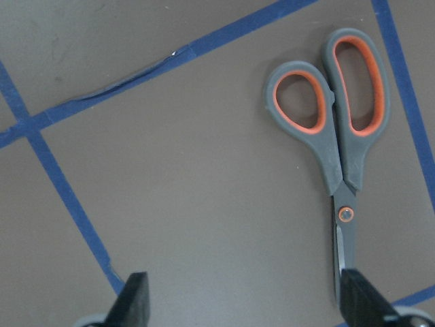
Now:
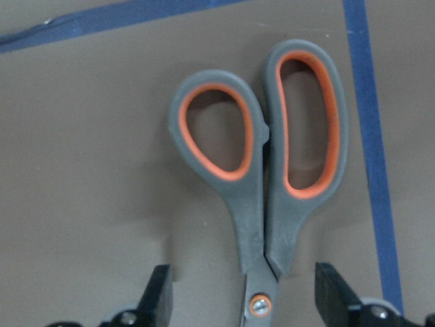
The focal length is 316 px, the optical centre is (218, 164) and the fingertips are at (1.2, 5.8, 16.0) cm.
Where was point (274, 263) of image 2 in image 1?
[351, 184]
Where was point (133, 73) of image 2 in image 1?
[234, 75]
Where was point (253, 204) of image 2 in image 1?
[331, 146]
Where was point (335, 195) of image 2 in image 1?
[386, 129]
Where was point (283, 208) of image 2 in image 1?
[352, 144]
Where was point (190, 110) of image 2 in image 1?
[277, 92]
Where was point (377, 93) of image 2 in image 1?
[403, 52]
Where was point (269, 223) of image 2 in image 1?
[343, 157]
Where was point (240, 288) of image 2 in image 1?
[329, 206]
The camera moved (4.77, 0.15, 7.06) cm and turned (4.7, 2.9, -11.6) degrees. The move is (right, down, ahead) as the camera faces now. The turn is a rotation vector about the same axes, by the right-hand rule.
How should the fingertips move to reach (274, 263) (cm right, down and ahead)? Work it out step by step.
Match in image 1: (351, 184)
Lens distortion: small
With the camera's turn undone = (351, 184) rotated by (-4.7, -2.9, 11.6) degrees = (325, 234)
Parallax in x = 325 − 274 = 51 px
Pixels from centre = 325 − 218 = 107 px
Depth = (focal length × move right − pixels from centre × move ahead) / parallax = (316 × 4.77 − 107 × 7.06) / 51 = (1507.32 − 755.42) / 51 = 751.9 / 51 = 14.7 cm
Right of the camera = (x − centre x) × depth / focal length = (274 − 218) × 14.7 / 316 = 2.6 cm
Down from the camera = (y − centre y) × depth / focal length = (263 − 164) × 14.7 / 316 = 4.6 cm
From the fingertips = (right, down, depth) − fingertips = (2.6, 4.6, 14.7) − (1.2, 5.8, 16.0) = (1.4, -1.2, -1.3) cm
Would the fingertips close on that exact spot? maybe
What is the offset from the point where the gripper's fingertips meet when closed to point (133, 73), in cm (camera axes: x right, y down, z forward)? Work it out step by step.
Match in image 1: (234, 75)
Lens distortion: small
With the camera's turn undone = (234, 75) rotated by (-4.7, -2.9, 11.6) degrees = (233, 106)
Parallax in x = 233 − 133 = 100 px
Pixels from centre = 233 − 218 = 15 px
Depth = (focal length × move right − pixels from centre × move ahead) / parallax = (316 × 4.77 − 15 × 7.06) / 100 = (1507.32 − 105.9) / 100 = 1401.42 / 100 = 14.0 cm
Right of the camera = (x − centre x) × depth / focal length = (133 − 218) × 14.0 / 316 = -3.8 cm
Down from the camera = (y − centre y) × depth / focal length = (73 − 164) × 14.0 / 316 = -4.0 cm
From the fingertips = (right, down, depth) − fingertips = (-3.8, -4.0, 14.0) − (1.2, 5.8, 16.0) = (-5.0, -9.8, -2.0) cm
Would the fingertips close on that exact spot? no
